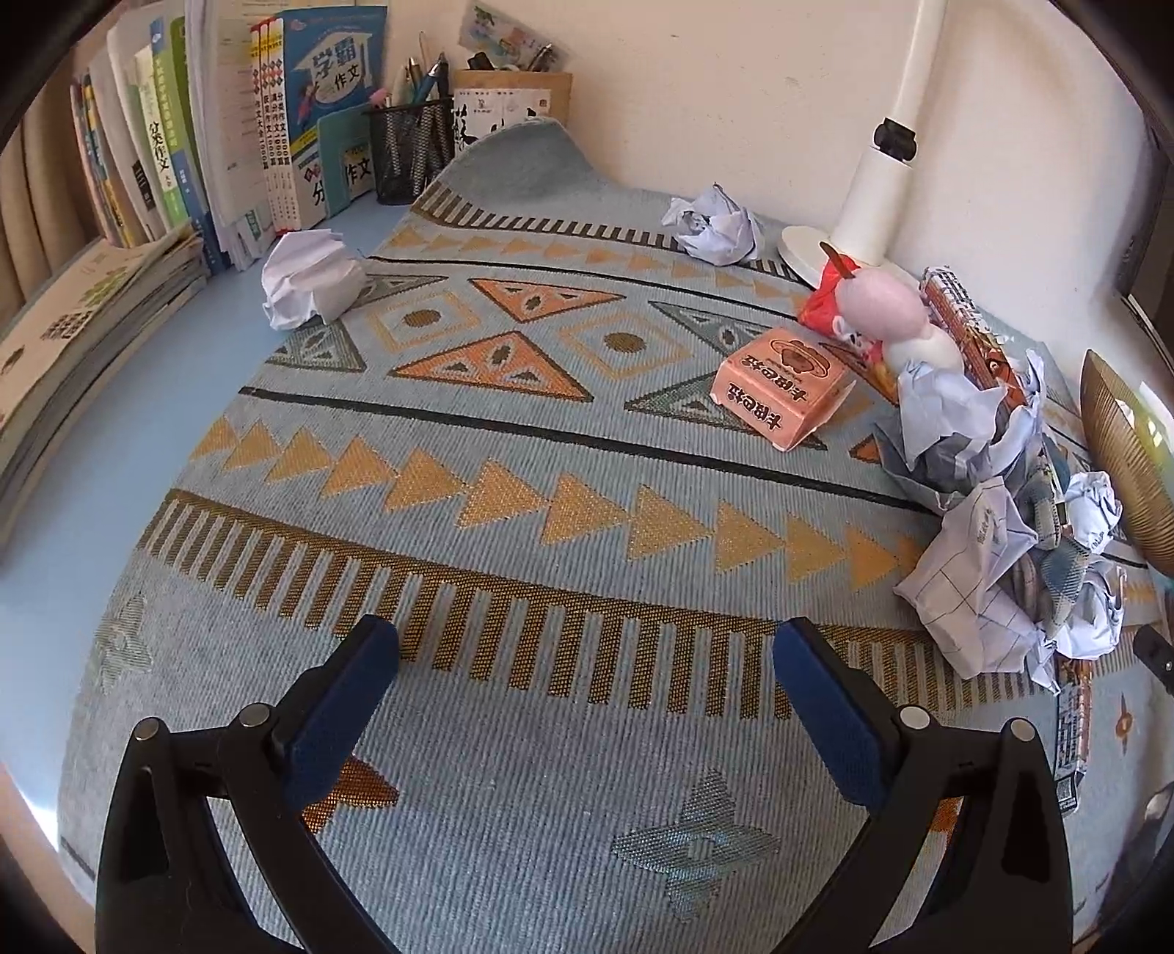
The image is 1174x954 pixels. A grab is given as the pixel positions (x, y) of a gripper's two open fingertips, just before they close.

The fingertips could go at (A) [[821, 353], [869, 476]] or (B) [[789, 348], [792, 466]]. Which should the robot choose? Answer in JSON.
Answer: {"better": "B", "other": "slips"}

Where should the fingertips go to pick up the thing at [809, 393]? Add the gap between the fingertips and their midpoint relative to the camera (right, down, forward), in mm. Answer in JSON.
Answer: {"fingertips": [[721, 358], [831, 453]], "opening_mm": 64, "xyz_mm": [81, -37, 175]}

